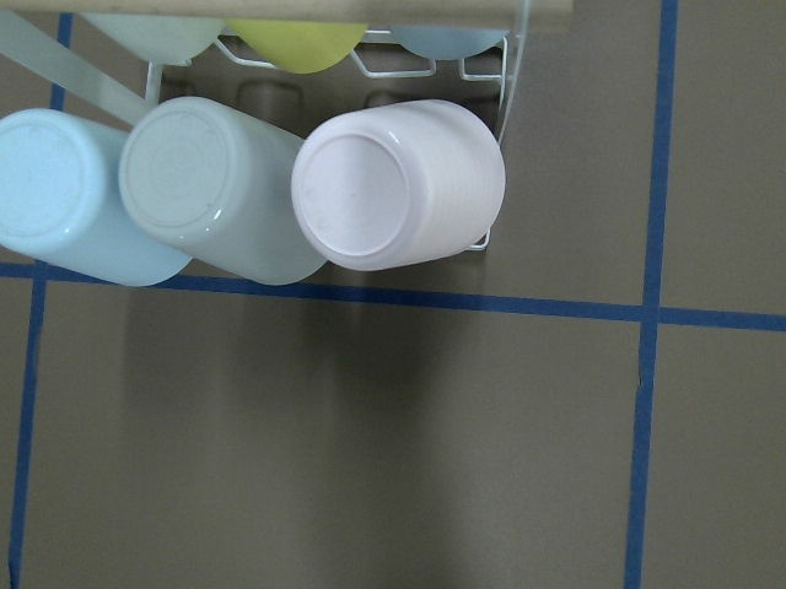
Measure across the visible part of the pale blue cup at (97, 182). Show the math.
Actual size ≈ 6.2 cm
Endpoints: (70, 269), (114, 129)
Apparent size = √((114 - 70)² + (269 - 129)²) = 147 px
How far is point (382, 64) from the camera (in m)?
0.366
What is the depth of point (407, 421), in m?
0.358
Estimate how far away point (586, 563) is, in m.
0.344
